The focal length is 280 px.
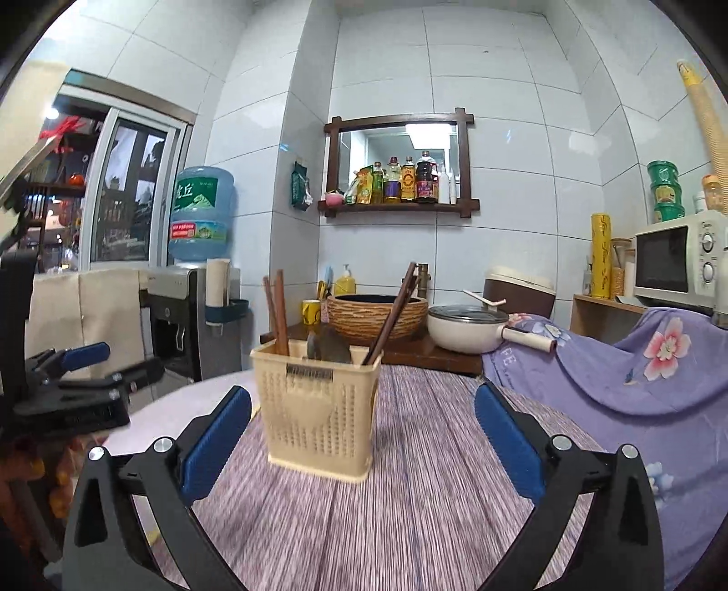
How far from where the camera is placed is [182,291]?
0.833 metres

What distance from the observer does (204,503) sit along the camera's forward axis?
8.26 inches

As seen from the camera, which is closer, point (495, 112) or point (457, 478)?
point (457, 478)

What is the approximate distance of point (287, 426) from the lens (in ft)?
0.971

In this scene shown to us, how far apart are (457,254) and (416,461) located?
40.85 inches

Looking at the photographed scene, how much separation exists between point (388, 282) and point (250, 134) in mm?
960

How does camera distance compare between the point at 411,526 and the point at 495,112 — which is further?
the point at 495,112

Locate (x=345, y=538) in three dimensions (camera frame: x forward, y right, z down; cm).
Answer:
(19.8, -1.8, 22.0)

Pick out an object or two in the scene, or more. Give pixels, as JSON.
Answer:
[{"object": "water dispenser", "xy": [191, 282]}, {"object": "floral cloth", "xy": [637, 364]}]

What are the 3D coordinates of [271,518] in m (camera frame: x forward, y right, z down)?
(0.214, -0.094, 0.216)

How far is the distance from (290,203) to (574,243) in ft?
4.313

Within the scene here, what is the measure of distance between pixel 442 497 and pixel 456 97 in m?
1.584

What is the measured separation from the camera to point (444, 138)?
1155 mm

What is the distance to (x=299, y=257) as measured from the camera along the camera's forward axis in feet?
4.058

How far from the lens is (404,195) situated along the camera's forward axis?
116.4cm

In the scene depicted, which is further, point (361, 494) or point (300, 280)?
point (300, 280)

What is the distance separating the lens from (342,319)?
952 millimetres

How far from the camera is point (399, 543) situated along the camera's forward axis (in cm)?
19.1
